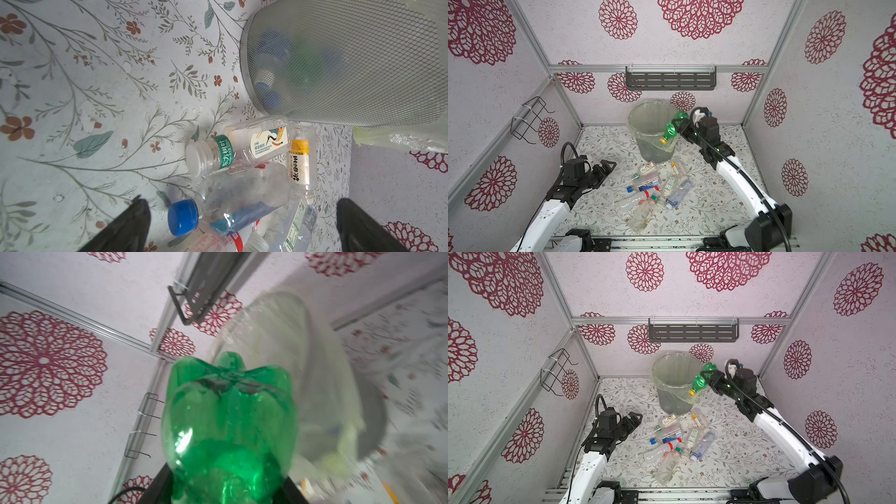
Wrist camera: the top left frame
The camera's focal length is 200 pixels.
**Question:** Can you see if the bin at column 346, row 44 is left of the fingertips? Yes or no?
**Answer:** No

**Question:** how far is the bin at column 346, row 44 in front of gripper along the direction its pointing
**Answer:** About 16.8 centimeters along the axis.

